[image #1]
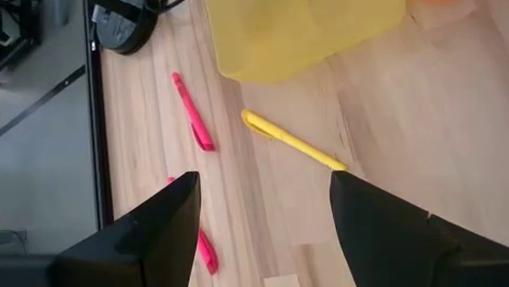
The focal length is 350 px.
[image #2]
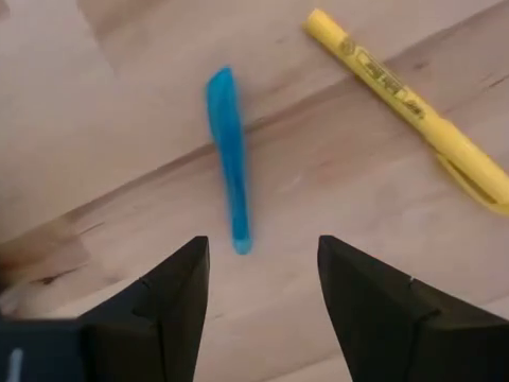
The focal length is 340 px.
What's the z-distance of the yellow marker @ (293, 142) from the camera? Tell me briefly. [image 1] 36.8 centimeters.
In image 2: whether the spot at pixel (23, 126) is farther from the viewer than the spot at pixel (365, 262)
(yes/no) yes
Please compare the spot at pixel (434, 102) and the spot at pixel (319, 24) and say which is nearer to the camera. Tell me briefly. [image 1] The spot at pixel (434, 102) is in front.
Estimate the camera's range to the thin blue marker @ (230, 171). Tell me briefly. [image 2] About 16.0 centimeters.
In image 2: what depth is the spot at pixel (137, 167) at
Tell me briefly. Roughly 16.5 centimeters from the viewpoint.
